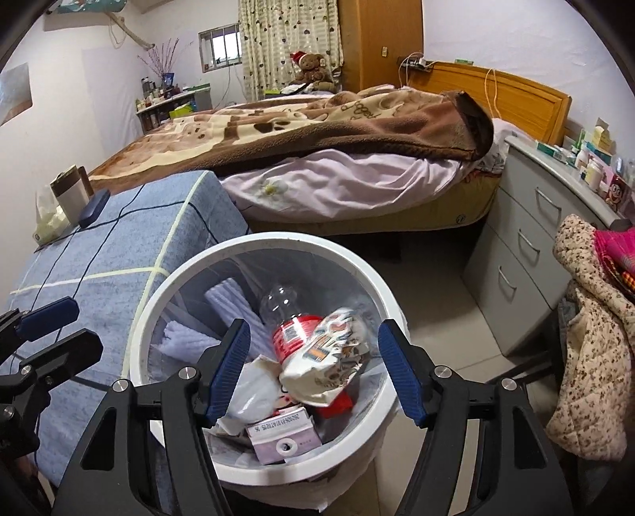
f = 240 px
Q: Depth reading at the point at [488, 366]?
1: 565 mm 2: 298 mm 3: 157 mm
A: 1
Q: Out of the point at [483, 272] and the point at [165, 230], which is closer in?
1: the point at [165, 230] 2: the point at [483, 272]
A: 1
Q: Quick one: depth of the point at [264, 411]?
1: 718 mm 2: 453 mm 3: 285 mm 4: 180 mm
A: 4
